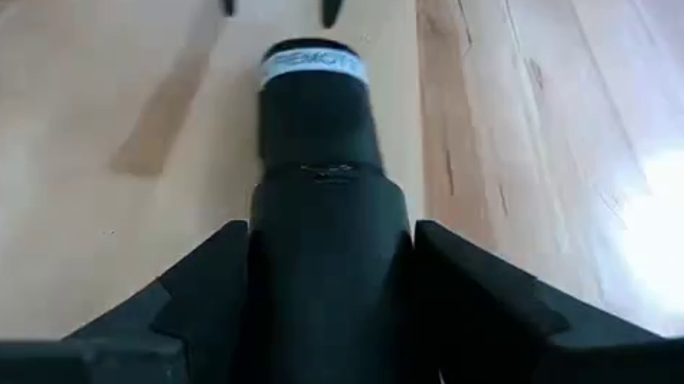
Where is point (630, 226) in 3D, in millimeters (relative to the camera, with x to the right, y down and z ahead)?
(109, 13, 189)

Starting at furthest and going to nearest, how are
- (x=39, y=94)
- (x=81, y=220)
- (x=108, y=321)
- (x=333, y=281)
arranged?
(x=39, y=94) > (x=81, y=220) > (x=333, y=281) > (x=108, y=321)

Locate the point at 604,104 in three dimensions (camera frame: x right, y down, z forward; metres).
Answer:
(0.123, -0.042, 0.230)

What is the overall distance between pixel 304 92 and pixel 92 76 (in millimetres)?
94

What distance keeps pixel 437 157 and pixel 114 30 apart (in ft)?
0.500

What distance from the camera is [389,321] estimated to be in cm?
9.3

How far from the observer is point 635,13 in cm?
28.9

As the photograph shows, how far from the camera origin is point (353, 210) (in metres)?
0.105

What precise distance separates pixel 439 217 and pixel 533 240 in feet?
0.113

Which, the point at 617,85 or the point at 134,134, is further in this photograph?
the point at 617,85

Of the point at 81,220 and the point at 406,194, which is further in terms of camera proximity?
the point at 406,194

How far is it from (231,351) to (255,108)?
0.122 metres

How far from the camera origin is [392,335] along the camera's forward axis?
9.2cm

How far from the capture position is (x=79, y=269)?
0.136 m

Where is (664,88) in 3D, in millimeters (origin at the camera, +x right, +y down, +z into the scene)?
(161, -52, 247)

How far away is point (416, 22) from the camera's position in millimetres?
245

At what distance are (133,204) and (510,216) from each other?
0.445ft

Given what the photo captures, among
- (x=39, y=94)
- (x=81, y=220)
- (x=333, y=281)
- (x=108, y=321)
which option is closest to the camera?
(x=108, y=321)

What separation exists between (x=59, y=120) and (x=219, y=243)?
118mm

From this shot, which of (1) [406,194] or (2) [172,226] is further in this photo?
(1) [406,194]

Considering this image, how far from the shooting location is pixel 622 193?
0.198 m

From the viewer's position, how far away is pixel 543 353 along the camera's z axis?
0.064 meters

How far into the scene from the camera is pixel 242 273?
0.293 ft
